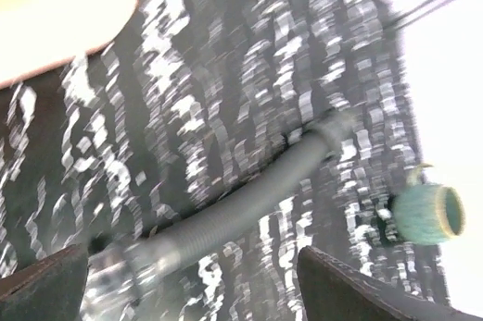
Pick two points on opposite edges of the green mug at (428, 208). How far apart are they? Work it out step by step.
Actual size ~ 11.6 cm
Edge pixels: (401, 236), (451, 187)
Size in the image = sqrt((451 - 401)**2 + (236 - 187)**2) = 70 px
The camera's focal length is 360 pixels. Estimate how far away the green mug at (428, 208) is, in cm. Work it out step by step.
Distance = focal length * actual size / size in the image = 360 * 11.6 / 70 = 59.7 cm
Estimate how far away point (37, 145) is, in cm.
34.5
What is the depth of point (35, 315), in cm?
10.1
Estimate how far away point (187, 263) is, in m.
0.37
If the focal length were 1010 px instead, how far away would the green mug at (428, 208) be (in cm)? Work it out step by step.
Distance = focal length * actual size / size in the image = 1010 * 11.6 / 70 = 167.4 cm
